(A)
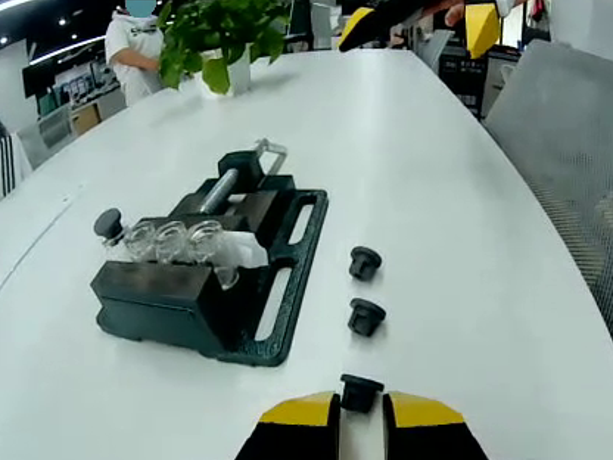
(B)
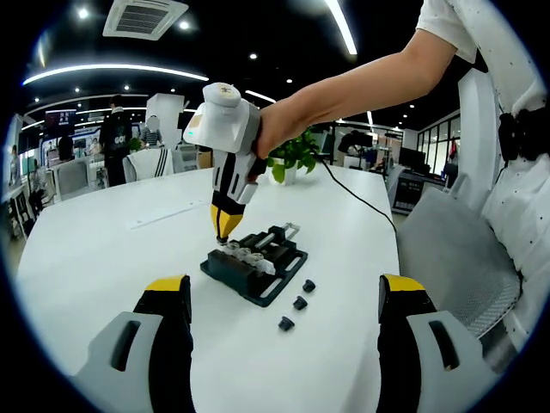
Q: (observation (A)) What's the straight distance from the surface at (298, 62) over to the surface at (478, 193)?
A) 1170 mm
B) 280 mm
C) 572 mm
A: A)
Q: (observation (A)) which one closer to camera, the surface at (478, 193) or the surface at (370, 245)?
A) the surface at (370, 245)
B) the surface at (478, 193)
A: A)
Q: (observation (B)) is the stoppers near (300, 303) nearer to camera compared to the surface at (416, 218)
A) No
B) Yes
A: B)
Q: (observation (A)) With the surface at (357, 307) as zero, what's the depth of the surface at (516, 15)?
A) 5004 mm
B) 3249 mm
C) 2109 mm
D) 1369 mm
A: B)
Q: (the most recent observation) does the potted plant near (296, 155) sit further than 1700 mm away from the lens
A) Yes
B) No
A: B)
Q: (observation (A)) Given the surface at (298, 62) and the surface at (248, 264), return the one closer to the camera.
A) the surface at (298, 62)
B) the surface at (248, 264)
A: B)
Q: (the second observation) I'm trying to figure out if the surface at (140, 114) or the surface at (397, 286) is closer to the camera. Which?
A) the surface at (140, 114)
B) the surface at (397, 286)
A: B)
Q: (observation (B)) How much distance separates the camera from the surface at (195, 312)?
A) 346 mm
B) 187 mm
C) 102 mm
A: B)
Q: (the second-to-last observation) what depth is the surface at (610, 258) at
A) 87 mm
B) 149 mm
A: B)
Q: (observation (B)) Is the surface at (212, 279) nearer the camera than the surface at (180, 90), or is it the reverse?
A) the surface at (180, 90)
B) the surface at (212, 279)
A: B)
